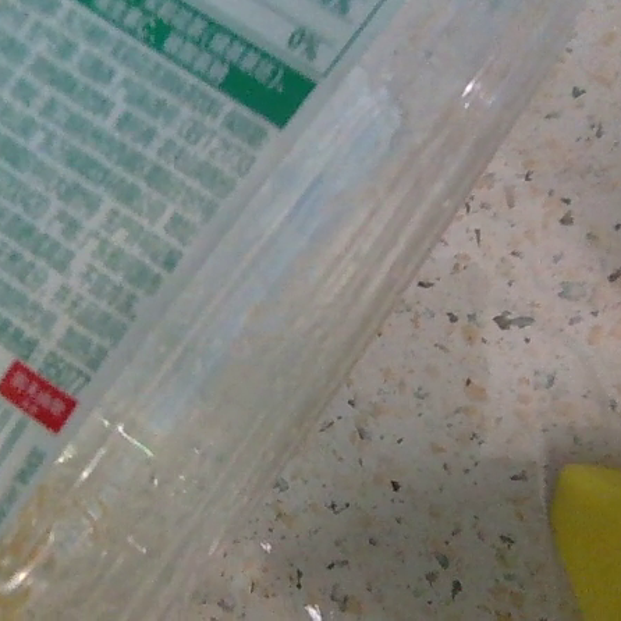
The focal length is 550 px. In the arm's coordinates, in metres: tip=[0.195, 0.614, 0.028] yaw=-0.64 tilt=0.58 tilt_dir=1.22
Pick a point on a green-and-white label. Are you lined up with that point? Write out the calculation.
Green-and-white label: at (123, 88)
Where the gripper would land: (304, 481)
Offset right in the picture ≈ -0.037 m
Offset up in the picture ≈ 0.080 m
Picture right, in the arm's axes = (cos(yaw), sin(yaw)) = (cos(-0.64), sin(-0.64)) = (0.802, -0.597)
Picture up, in the arm's axes = (-sin(yaw), cos(yaw)) = (0.597, 0.802)
Move = offset right × picture right + offset up × picture up = -0.037 × (0.802, -0.597) + 0.080 × (0.597, 0.802) = (0.018, 0.086) m
Goal = tip + move = (0.195, 0.614) + (0.018, 0.086) = (0.213, 0.700) m
Length of the move = √(0.018² + 0.086²) = 0.088 m
Lined up (within 0.02 m)? 0.088 ≥ 0.02, so no
